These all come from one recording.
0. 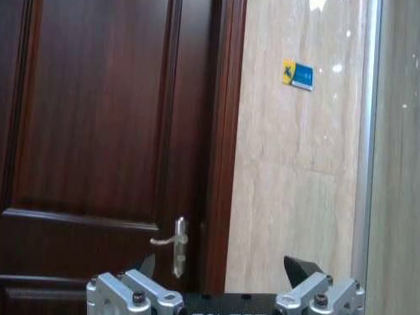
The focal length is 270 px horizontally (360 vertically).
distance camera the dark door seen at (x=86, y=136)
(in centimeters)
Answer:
About 81.5 centimetres
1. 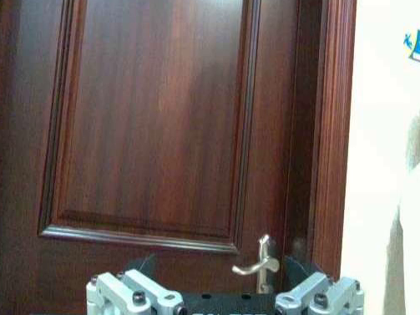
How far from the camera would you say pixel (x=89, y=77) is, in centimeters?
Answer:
About 59.6 centimetres
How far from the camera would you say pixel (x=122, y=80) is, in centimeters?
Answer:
About 61.4 centimetres
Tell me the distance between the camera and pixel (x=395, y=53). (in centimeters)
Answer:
About 68.9 centimetres
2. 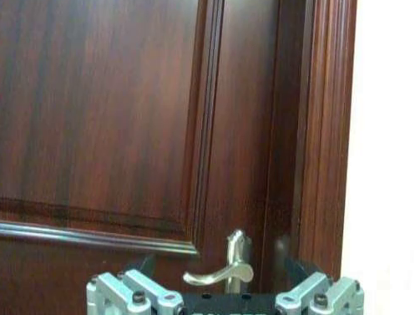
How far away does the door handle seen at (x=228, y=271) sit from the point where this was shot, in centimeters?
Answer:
About 44.0 centimetres
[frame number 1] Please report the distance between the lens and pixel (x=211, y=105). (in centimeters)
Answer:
About 66.2 centimetres
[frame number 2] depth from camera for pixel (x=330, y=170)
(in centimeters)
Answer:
About 40.8 centimetres
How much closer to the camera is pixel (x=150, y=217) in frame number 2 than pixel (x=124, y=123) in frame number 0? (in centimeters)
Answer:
38.9 centimetres
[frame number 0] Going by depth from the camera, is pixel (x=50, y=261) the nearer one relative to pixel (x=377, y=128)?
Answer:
Yep
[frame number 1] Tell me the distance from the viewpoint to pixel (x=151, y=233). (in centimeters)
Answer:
About 60.6 centimetres
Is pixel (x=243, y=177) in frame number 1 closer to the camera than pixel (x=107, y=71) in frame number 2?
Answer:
Nope
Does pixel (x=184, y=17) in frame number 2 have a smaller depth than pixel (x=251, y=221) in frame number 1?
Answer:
Yep
